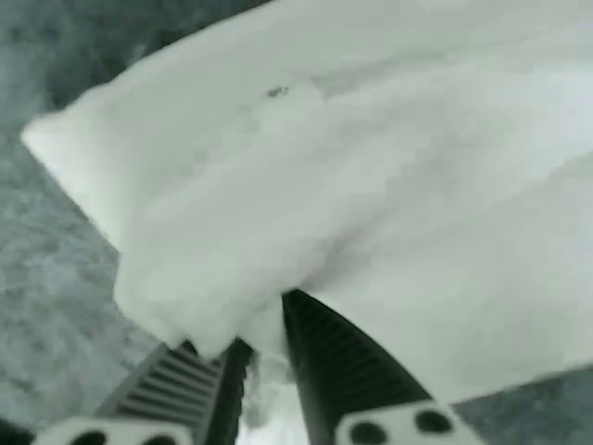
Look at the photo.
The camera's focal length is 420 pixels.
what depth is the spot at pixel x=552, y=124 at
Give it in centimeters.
13.4 centimeters

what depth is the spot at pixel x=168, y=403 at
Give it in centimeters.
10.0 centimeters

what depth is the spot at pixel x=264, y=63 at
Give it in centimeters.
12.0 centimeters

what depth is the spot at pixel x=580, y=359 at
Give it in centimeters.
17.9 centimeters

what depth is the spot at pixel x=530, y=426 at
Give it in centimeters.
17.8 centimeters

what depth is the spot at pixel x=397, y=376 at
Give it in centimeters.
10.8 centimeters

